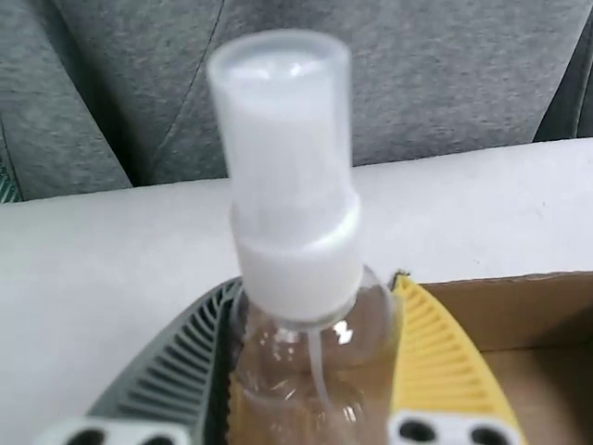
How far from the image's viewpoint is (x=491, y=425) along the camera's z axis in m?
0.08

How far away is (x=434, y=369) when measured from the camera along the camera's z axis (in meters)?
0.09

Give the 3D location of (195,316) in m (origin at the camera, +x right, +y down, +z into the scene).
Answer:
(-0.024, 0.025, 0.108)

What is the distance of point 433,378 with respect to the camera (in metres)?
0.09

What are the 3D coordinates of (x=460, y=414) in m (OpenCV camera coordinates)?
(0.032, 0.036, 0.079)

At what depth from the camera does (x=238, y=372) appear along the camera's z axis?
0.345 feet

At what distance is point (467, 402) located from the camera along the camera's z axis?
82 mm

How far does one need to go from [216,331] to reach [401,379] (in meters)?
0.04

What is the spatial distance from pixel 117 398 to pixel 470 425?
0.221 feet

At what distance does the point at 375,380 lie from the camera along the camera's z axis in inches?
3.86

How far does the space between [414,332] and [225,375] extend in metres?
0.05

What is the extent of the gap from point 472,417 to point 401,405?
0.01m

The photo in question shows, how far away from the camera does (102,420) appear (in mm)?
79

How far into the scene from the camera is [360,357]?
0.10 m

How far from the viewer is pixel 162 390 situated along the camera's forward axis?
3.36 inches

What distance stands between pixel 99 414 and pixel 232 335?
35 mm

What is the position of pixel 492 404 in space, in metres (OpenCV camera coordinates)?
(0.039, 0.036, 0.081)
